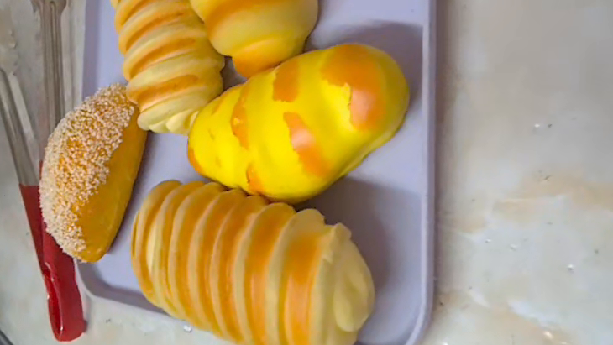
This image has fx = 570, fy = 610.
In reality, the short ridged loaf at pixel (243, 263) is 2.4 inches wide.
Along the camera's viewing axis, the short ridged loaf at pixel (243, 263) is 9.0 inches out.
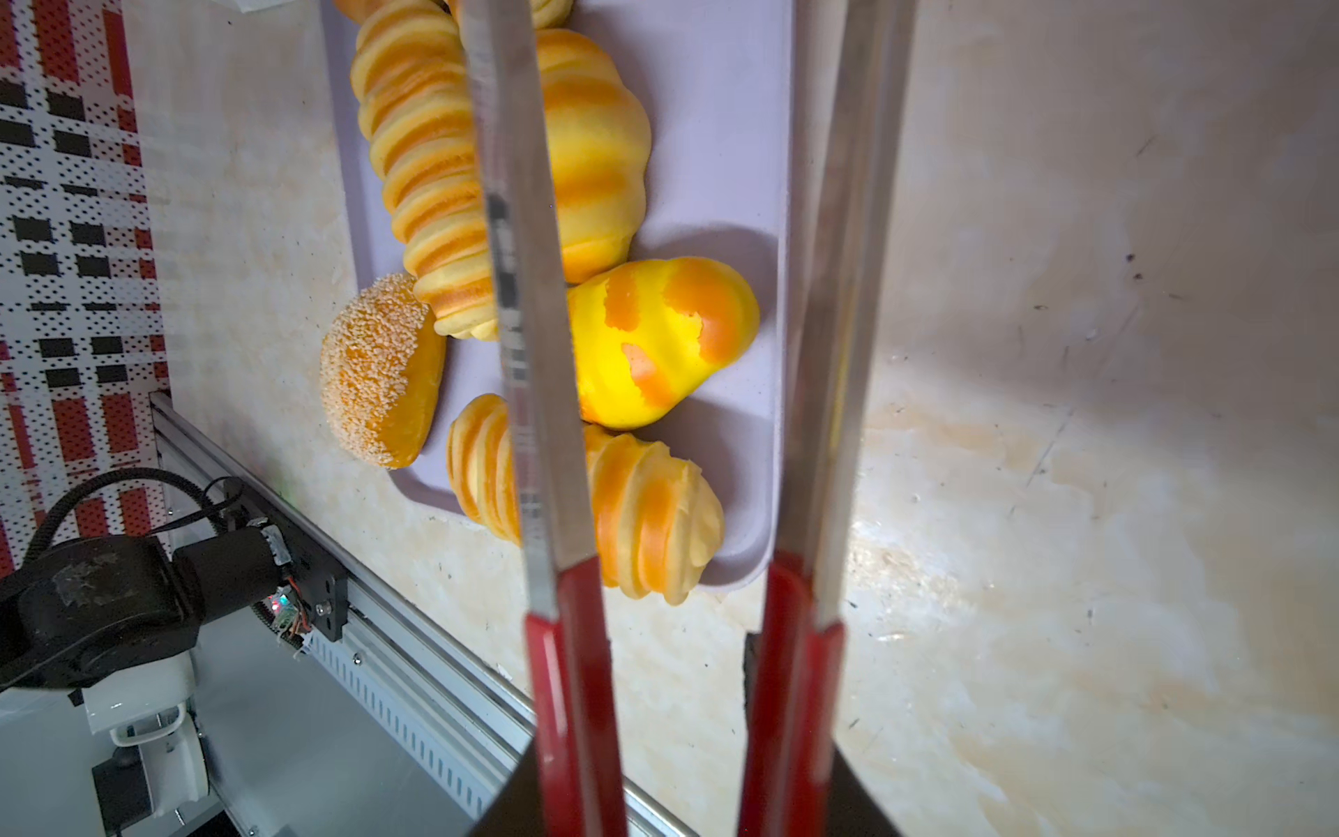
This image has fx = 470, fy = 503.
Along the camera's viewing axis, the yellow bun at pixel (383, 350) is 9.4 inches out.
